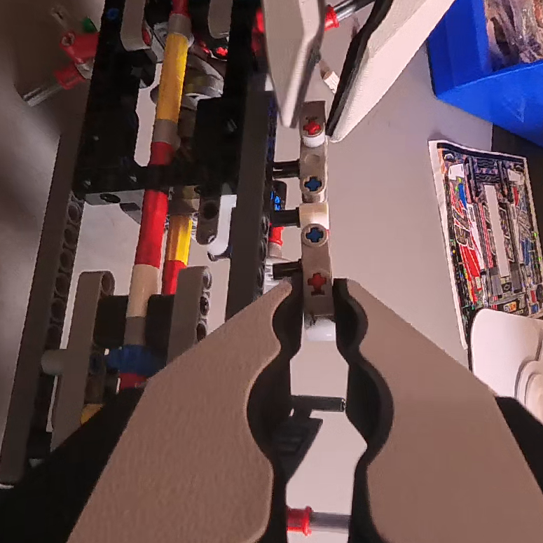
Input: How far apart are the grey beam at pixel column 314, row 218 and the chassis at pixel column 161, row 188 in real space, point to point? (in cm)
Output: I get 5.0 cm.
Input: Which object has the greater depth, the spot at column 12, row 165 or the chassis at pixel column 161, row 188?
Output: The spot at column 12, row 165 sits farther back.
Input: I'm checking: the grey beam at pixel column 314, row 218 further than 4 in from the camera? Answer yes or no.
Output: Yes
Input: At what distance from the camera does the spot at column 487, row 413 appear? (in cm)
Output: Close to 8.6 cm.
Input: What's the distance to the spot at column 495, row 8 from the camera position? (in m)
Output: It's roughly 0.473 m from the lens.
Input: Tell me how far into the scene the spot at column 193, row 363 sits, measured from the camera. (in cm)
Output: 10.2 cm from the camera.
